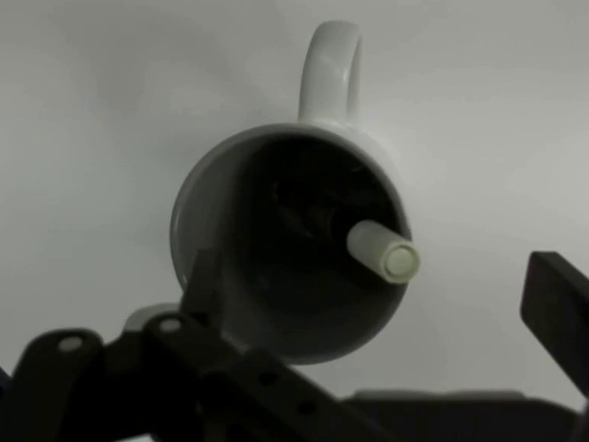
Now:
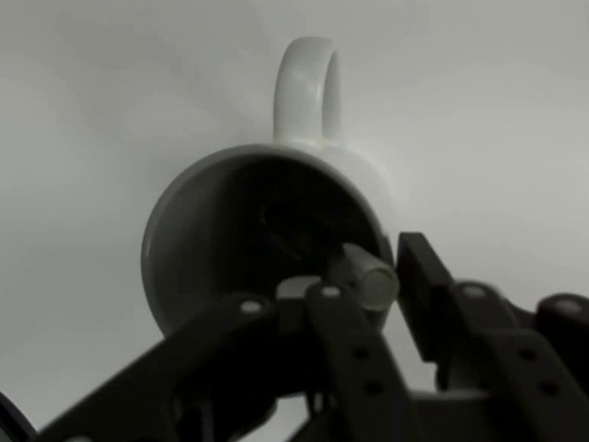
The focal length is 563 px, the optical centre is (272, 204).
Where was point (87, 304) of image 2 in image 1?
[75, 274]
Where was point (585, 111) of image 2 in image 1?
[549, 95]
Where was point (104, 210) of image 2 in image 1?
[92, 184]
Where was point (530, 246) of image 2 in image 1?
[495, 222]
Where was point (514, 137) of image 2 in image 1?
[483, 119]
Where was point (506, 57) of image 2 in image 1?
[477, 42]
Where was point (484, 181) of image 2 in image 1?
[454, 160]
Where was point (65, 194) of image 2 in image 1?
[54, 168]
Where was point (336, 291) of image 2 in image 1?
on the gripper
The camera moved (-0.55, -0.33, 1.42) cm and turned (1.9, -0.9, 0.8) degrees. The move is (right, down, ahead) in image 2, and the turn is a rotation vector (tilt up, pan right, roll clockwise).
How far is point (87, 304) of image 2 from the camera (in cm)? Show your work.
In image 1: (75, 274)
Lens distortion: small
With the camera's turn undone = (75, 274) rotated by (-1.9, 0.9, -0.8) degrees = (85, 295)
Disparity in y = 295 − 304 = -9 px, too small to triangulate
Estimated depth ≈ 35.8 cm
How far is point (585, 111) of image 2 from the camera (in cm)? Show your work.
In image 1: (549, 95)
Lens distortion: small
With the camera's turn undone = (549, 95) rotated by (-1.9, 0.9, -0.8) degrees = (557, 110)
Disparity in x = 557 − 585 = -28 px
Pixels from centre = 557 − 272 = 285 px
Depth = (focal length × move right − pixels from centre × move ahead) ÷ disparity = (563 × (-0.55) − 285 × 1.42) ÷ (-28) = (-309.65 − 404.7) ÷ (-28) = -714.35 ÷ (-28) = 25.5 cm
